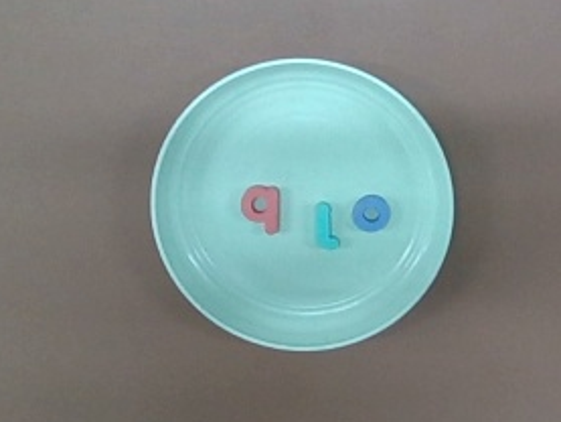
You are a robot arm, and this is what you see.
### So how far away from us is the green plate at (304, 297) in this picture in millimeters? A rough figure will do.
The green plate at (304, 297) sits about 546 millimetres away.

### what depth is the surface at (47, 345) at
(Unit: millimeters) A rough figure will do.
Looks like 579 millimetres.

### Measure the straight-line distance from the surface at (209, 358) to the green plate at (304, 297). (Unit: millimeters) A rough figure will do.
Around 85 millimetres.

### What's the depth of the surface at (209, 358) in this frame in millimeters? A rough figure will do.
Approximately 573 millimetres.

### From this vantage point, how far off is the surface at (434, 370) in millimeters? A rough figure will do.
The depth is 564 millimetres.

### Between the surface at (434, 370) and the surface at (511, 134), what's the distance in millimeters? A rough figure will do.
Approximately 179 millimetres.

